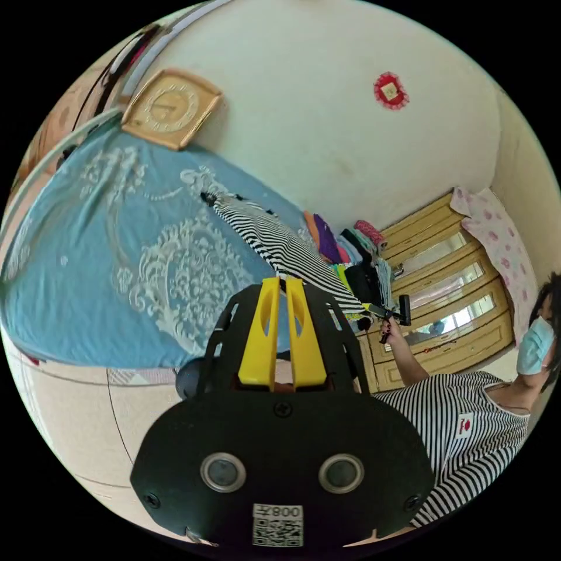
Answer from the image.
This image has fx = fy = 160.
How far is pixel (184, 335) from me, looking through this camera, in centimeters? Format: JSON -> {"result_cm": 48.2}
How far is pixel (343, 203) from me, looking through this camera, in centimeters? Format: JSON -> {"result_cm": 184.1}
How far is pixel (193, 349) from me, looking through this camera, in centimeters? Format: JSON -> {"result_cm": 48.2}
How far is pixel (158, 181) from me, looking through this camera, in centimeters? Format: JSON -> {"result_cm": 59.2}
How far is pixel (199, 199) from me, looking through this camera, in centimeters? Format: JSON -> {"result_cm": 76.5}
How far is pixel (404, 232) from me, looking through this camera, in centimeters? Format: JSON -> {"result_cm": 223.9}
